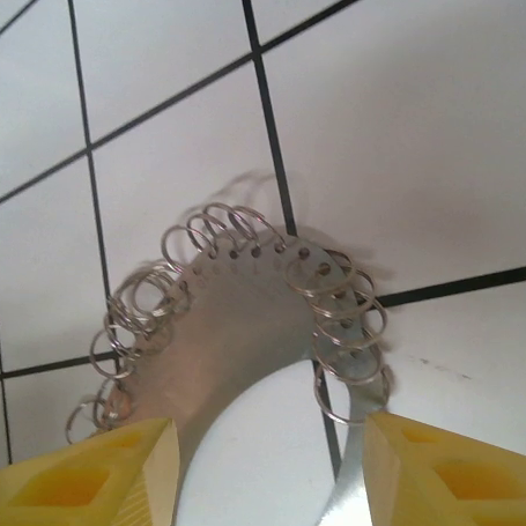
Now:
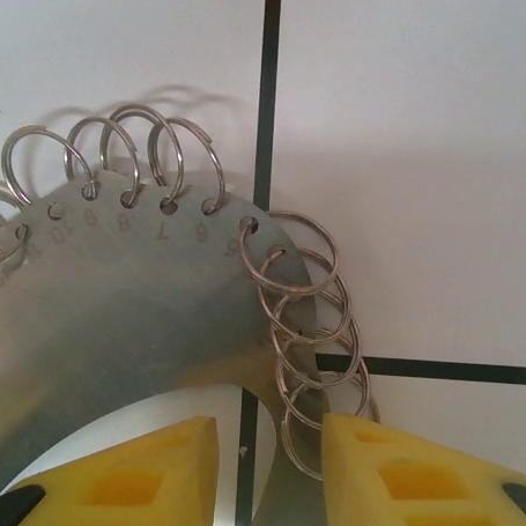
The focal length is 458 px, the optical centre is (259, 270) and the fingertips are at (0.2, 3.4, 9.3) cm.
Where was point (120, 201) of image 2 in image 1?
[230, 256]
